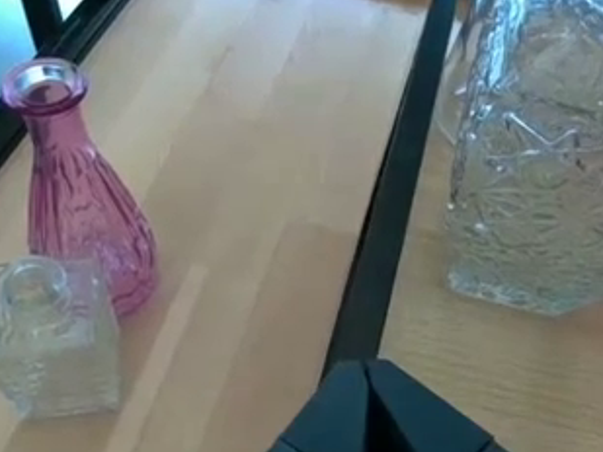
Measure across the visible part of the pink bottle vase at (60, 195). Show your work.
Physical size ≈ 4.6 cm
Edges: (27, 210), (115, 172)
Size in pixels = √((115 − 27)² + (210 − 172)²) = 96 px
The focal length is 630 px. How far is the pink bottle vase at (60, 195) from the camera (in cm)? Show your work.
Depth = focal length × physical size / size in pixels = 630 × 4.6 / 96 = 30.2 cm
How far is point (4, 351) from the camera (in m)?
0.271
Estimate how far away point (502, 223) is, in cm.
17.4
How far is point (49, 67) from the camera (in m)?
0.269
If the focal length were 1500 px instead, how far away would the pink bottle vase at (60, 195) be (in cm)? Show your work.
Depth = focal length × physical size / size in pixels = 1500 × 4.6 / 96 = 71.9 cm
